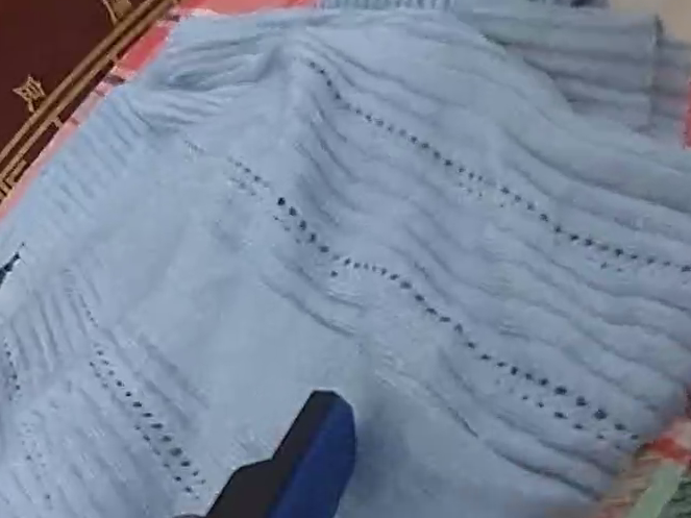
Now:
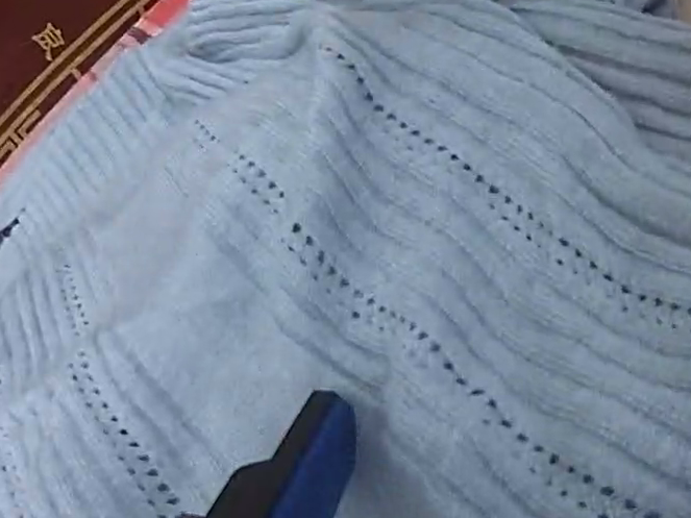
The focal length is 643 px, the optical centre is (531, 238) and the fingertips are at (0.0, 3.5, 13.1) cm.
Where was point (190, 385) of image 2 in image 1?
[197, 353]
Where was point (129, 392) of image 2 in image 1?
[142, 370]
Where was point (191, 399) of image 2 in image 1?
[198, 366]
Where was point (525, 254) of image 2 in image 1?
[477, 208]
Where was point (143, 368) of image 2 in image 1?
[153, 348]
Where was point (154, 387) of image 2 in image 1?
[164, 363]
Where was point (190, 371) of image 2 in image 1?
[196, 342]
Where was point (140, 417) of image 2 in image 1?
[152, 391]
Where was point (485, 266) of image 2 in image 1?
[444, 224]
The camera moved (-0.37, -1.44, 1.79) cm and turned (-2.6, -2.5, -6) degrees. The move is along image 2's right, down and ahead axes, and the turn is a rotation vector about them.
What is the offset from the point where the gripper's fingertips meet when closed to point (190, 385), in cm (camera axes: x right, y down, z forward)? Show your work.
Match in image 1: (197, 353)
Lens distortion: too large to triangulate
Depth by eye ≈ 11.4 cm
Right of the camera ≈ -6.9 cm
Down from the camera ≈ 3.0 cm
Offset = (right, down, depth) - fingertips = (-6.9, 3.0, 11.4) - (0.0, 3.5, 13.1) = (-6.9, -0.5, -1.7) cm
Between the fingers? no
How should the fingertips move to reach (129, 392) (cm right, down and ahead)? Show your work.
Match in image 1: (142, 370)
Lens distortion: too large to triangulate
Depth by eye ≈ 11.4 cm
Right of the camera ≈ -8.5 cm
Down from the camera ≈ 3.3 cm
Offset = (right, down, depth) - fingertips = (-8.5, 3.3, 11.4) - (0.0, 3.5, 13.1) = (-8.5, -0.2, -1.7) cm
Between the fingers? no
